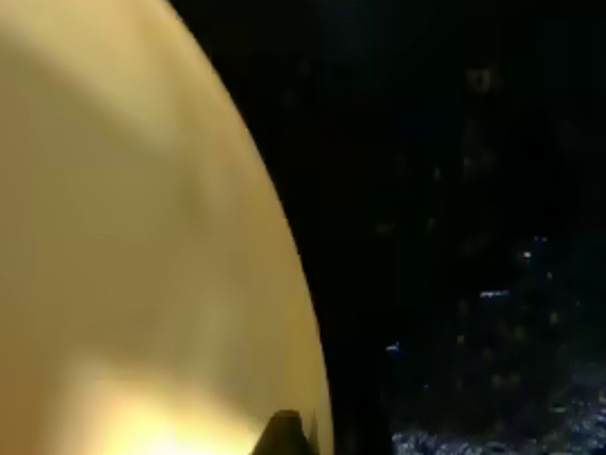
Depth to pixel (41, 75), please. Give it in centimeters. Answer: The depth of pixel (41, 75) is 10.7 cm.
Depth to pixel (517, 415), please. Give it in centimeters. Answer: The depth of pixel (517, 415) is 10.0 cm.
Depth to pixel (48, 404), please. Give it in centimeters. Answer: The depth of pixel (48, 404) is 11.5 cm.
Depth to pixel (571, 361), please. Give it in centimeters. Answer: The depth of pixel (571, 361) is 9.6 cm.
Depth to pixel (476, 336), please. Give it in centimeters. Answer: The depth of pixel (476, 336) is 9.9 cm.
Depth to pixel (517, 352), please. Give it in centimeters. Answer: The depth of pixel (517, 352) is 9.8 cm.
What is the distance between pixel (48, 404) and pixel (517, 415), measured point to point (centimeters)? Answer: Measured in 3D, the distance from pixel (48, 404) to pixel (517, 415) is 7.1 cm.
